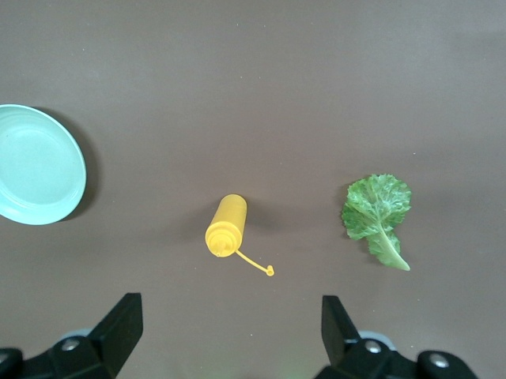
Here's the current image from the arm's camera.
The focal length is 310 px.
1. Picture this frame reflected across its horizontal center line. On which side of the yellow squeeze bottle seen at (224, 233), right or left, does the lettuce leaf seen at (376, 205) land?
right
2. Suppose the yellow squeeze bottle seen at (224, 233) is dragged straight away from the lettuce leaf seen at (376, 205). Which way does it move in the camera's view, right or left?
left
